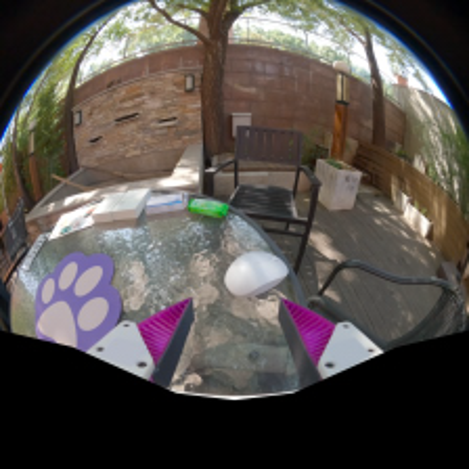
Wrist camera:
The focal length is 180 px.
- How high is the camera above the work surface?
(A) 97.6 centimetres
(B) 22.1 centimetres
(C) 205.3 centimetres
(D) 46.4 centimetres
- B
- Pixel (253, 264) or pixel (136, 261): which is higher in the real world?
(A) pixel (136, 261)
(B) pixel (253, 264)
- B
